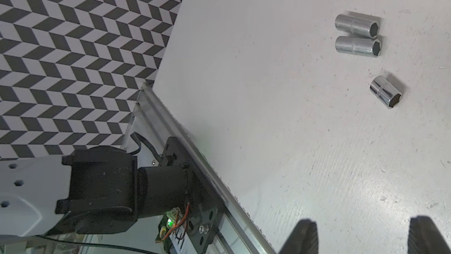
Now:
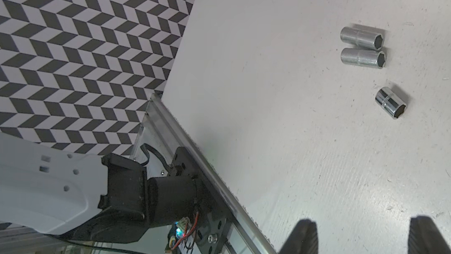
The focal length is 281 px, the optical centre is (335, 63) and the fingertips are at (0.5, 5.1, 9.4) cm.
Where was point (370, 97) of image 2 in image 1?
[364, 86]
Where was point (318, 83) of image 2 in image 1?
[312, 72]
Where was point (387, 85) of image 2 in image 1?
[382, 74]
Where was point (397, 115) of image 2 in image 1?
[392, 104]
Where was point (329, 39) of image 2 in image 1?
[324, 27]
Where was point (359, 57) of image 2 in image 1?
[354, 45]
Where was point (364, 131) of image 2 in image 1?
[358, 121]
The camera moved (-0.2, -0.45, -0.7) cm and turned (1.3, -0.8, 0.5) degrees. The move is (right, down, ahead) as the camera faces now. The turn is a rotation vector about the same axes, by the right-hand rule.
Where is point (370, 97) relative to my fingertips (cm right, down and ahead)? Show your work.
Same point in image 1: (364, 86)
Lens distortion: small
Without the rotation = (364, 86) rotated by (-1.3, 0.8, -0.5) degrees = (368, 92)
Shift in y = 92 − 97 = -5 px, too small to triangulate
Depth by eye ≈ 27.1 cm
Right of the camera ≈ 3.3 cm
Down from the camera ≈ 3.0 cm
Offset = (right, down, depth) − fingertips = (3.3, 3.0, 27.1) − (0.5, 5.1, 9.4) = (2.8, -2.1, 17.7) cm
If I closed now, would that point be between the fingertips? no
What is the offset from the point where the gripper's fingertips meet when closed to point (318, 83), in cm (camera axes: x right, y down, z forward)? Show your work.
Same point in image 1: (312, 72)
Lens distortion: small
Without the rotation = (312, 72) rotated by (-1.3, 0.8, -0.5) degrees = (316, 79)
Shift in y = 79 − 83 = -4 px, too small to triangulate
Depth by eye ≈ 31.3 cm
Right of the camera ≈ -2.0 cm
Down from the camera ≈ 2.0 cm
Offset = (right, down, depth) − fingertips = (-2.0, 2.0, 31.3) − (0.5, 5.1, 9.4) = (-2.5, -3.1, 21.9) cm
If I closed now, would that point be between the fingertips? no
